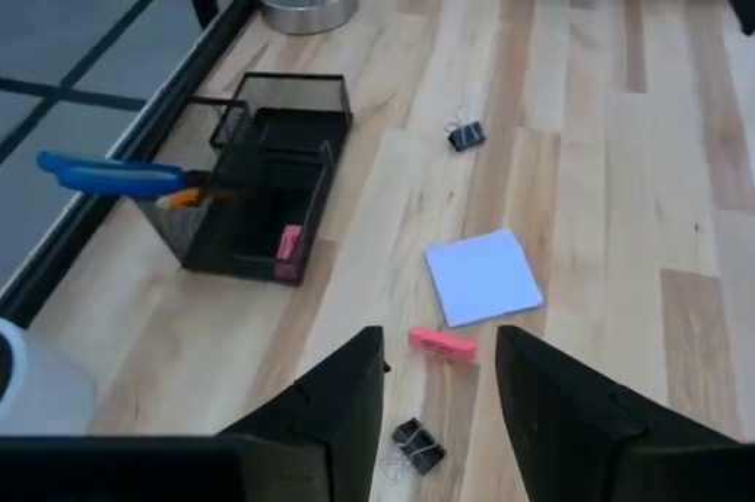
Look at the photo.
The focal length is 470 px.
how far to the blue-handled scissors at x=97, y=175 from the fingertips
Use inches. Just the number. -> 9.9
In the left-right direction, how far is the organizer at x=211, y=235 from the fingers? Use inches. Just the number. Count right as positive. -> -6.4
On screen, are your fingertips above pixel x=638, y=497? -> yes
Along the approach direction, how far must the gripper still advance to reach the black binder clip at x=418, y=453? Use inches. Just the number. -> 5.8
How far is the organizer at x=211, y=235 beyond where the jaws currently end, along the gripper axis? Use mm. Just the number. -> 266
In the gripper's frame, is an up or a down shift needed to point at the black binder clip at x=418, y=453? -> down
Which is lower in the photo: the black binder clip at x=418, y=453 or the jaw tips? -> the black binder clip at x=418, y=453
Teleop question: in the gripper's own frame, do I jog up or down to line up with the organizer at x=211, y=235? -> down
